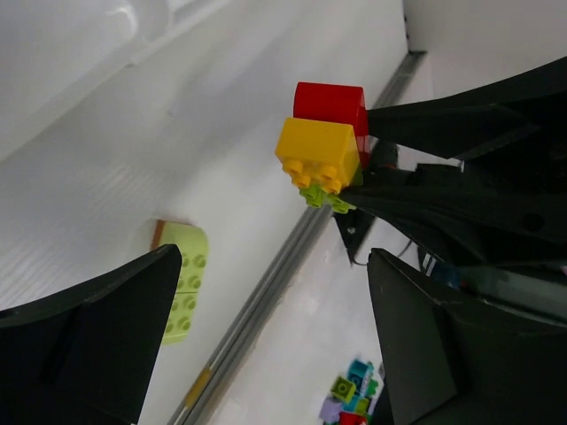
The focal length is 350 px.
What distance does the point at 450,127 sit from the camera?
0.561 feet

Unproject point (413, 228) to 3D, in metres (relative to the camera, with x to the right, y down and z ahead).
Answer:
(0.069, 0.007, 0.185)

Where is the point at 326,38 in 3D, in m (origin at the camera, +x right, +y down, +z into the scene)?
(0.047, -0.194, 0.378)

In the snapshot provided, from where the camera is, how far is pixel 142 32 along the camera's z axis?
20.7cm

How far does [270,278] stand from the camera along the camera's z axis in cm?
38.7

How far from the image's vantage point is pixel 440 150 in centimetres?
19.3

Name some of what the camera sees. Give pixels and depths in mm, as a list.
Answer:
- metal rail (257,305): 378 mm

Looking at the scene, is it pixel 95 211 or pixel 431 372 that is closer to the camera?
pixel 431 372

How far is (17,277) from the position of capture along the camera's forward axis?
0.192 metres

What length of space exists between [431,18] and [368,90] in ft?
0.707

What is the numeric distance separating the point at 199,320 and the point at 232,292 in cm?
4.3

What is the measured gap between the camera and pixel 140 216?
24.5 centimetres

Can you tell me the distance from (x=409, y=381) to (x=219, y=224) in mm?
232

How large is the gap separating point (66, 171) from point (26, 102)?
0.134 ft

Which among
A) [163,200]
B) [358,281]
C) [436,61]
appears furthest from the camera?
[436,61]

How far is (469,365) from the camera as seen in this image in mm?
68

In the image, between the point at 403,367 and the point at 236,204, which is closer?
the point at 403,367

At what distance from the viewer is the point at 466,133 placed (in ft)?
0.567
